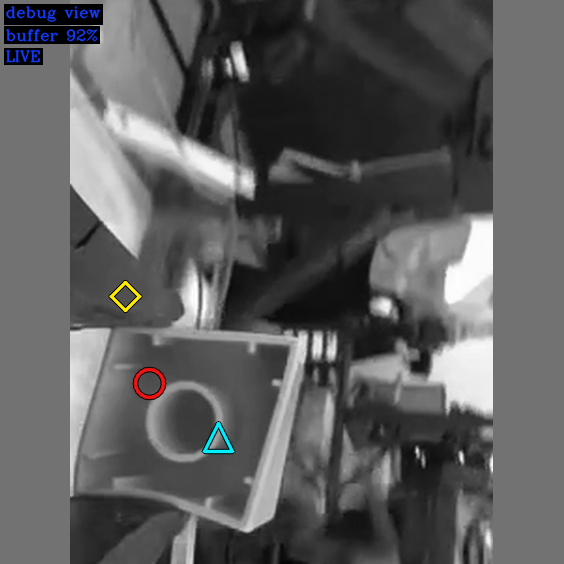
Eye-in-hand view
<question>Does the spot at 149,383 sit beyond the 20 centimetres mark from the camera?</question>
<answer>No.</answer>
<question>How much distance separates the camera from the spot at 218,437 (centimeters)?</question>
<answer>Approx. 9.6 centimetres.</answer>
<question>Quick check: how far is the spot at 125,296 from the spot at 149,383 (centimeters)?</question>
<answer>Approx. 2.5 centimetres.</answer>
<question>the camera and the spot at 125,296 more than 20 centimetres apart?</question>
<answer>No.</answer>
